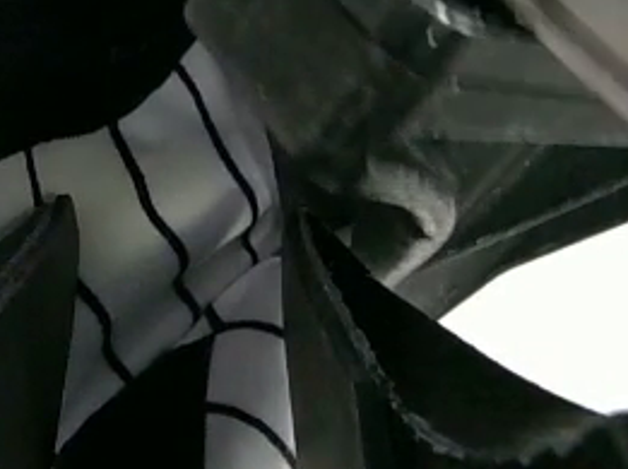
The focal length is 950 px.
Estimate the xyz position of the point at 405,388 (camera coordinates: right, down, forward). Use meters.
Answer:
(0.007, 0.013, 0.083)

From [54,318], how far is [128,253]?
0.031 meters

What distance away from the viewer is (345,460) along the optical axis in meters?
0.083

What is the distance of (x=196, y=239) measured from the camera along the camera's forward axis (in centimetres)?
16.8

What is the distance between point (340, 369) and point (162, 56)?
87 mm

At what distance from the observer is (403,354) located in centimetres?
9.1

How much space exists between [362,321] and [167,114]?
77 mm

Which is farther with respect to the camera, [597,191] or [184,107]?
[184,107]

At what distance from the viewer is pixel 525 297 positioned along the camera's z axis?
263 millimetres

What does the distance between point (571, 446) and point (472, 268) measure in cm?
12.0

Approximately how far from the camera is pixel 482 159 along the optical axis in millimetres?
104

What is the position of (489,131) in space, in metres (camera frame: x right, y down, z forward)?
(0.014, -0.008, 0.076)

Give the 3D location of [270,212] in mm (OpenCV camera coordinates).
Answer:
(-8, -4, 176)

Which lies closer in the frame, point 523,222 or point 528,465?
point 528,465

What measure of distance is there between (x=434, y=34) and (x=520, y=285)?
0.205 metres

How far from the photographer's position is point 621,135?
0.095m

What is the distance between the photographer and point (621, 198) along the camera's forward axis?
0.498 ft

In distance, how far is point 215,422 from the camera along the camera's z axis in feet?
0.475

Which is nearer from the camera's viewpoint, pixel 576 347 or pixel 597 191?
pixel 597 191

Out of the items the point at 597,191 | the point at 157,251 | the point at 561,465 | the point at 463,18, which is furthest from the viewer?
the point at 157,251

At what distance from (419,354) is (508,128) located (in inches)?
0.97

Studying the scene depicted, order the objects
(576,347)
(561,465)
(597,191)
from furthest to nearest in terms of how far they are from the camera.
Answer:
1. (576,347)
2. (597,191)
3. (561,465)

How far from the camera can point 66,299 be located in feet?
0.459
